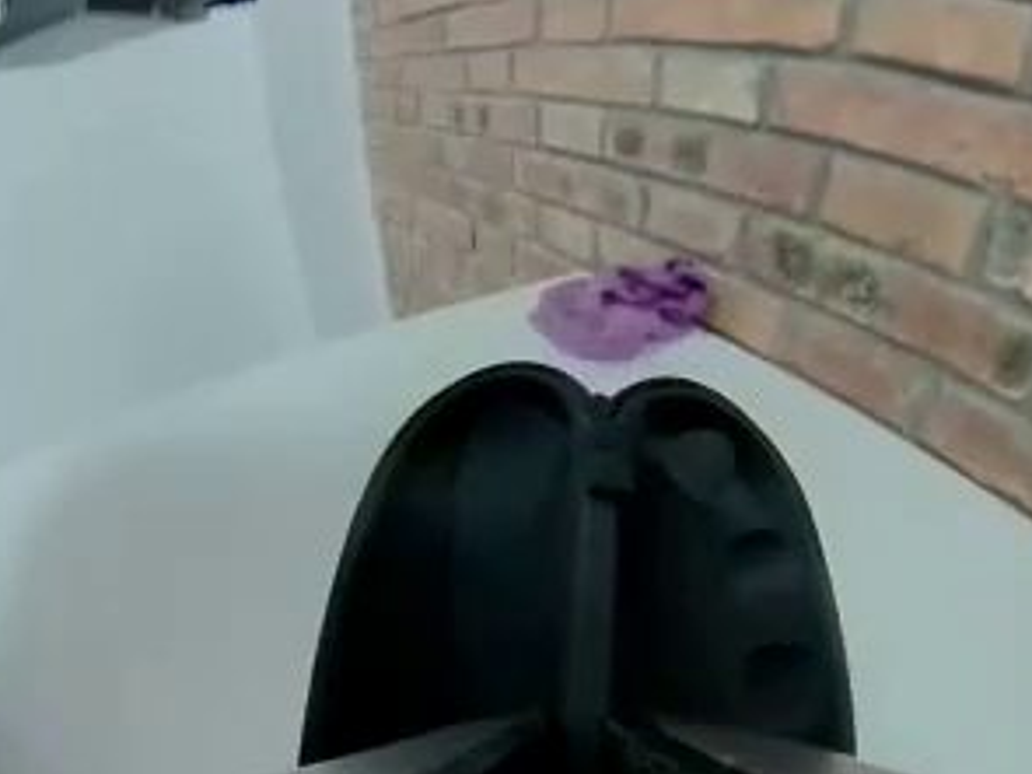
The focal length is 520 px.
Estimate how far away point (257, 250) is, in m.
1.165
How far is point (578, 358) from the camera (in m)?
0.429
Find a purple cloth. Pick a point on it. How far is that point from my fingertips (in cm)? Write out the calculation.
Where the fingertips would meet: at (545, 698), depth ≈ 10.7 cm
Purple cloth: at (610, 316), depth ≈ 42.5 cm
Ahead = object depth − fingertip depth = 42.5 − 10.7 = 31.8 cm
Right of the fingertips ≈ 3.3 cm
Down from the fingertips ≈ -16.4 cm
Total distance = √(ahead² + right² + down²) = √(31.8² + 3.3² + (-16.4)²) = 35.9 cm
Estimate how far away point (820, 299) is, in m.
0.369
